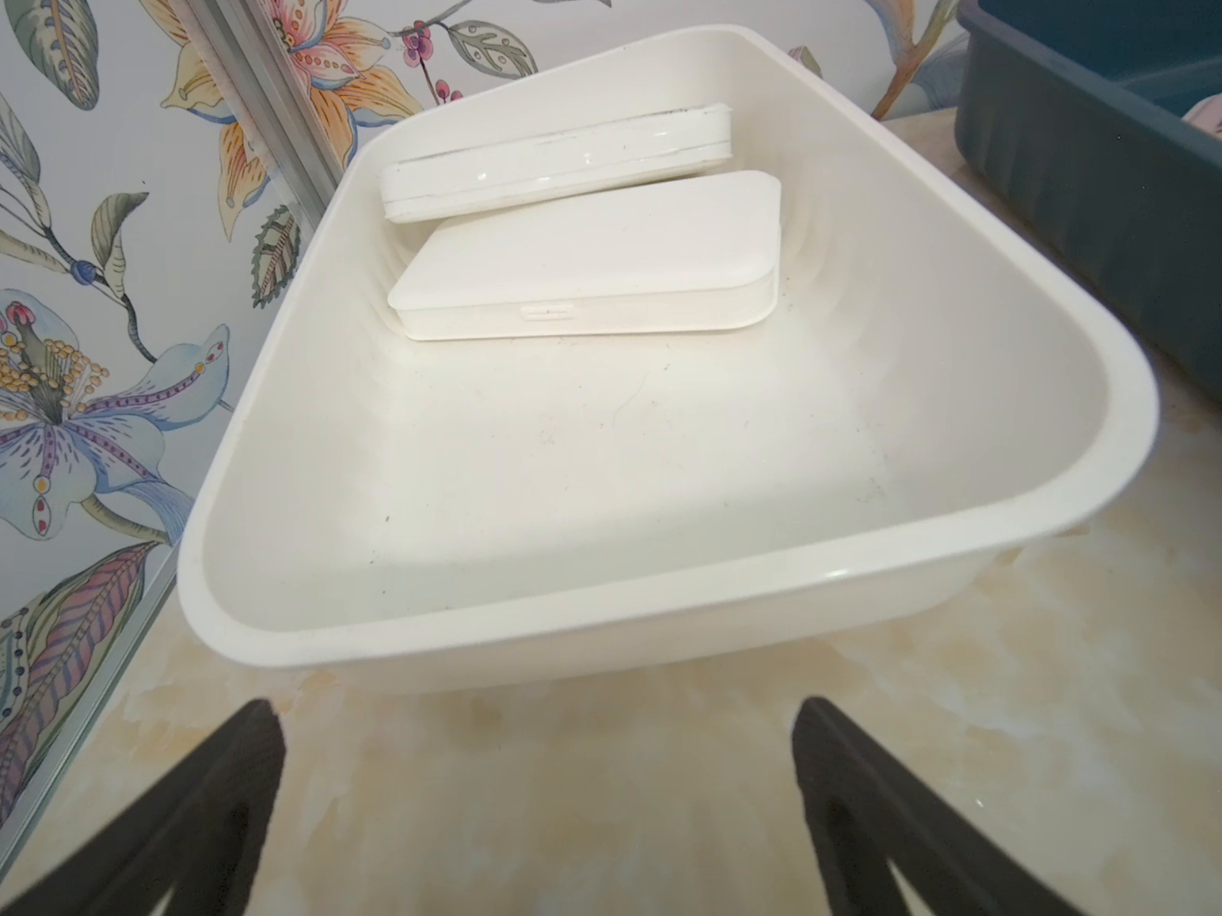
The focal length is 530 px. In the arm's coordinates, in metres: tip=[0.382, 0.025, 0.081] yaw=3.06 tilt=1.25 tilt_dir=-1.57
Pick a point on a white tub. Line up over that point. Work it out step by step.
White tub: at (527, 508)
Spot straight below the gripper: (604, 819)
Offset right in the picture ≈ -0.021 m
Offset up in the picture ≈ 0.099 m
Picture right, in the arm's axes = (cos(yaw), sin(yaw)) = (cos(3.06), sin(3.06)) = (-0.997, 0.082)
Picture up, in the arm's axes = (-sin(yaw), cos(yaw)) = (-0.082, -0.997)
Move = offset right × picture right + offset up × picture up = -0.021 × (-0.997, 0.082) + 0.099 × (-0.082, -0.997) = (0.013, -0.100) m
Goal = tip + move = (0.382, 0.025) + (0.013, -0.100) = (0.395, -0.075) m
Length of the move = √(0.013² + (-0.100)²) = 0.101 m
Lined up already (within 0.02 m)? 0.101 ≥ 0.02, so no
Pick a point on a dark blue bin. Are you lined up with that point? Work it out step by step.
Dark blue bin: at (1098, 47)
Spot straight below the gripper: (604, 819)
Offset right in the picture ≈ 0.287 m
Offset up in the picture ≈ 0.292 m
Picture right, in the arm's axes = (cos(yaw), sin(yaw)) = (cos(3.06), sin(3.06)) = (-0.997, 0.082)
Picture up, in the arm's axes = (-sin(yaw), cos(yaw)) = (-0.082, -0.997)
Move = offset right × picture right + offset up × picture up = 0.287 × (-0.997, 0.082) + 0.292 × (-0.082, -0.997) = (-0.310, -0.268) m
Goal = tip + move = (0.382, 0.025) + (-0.310, -0.268) = (0.072, -0.243) m
Length of the move = √((-0.310)² + (-0.268)²) = 0.410 m
Lined up (within 0.02 m)? 0.410 ≥ 0.02, so no
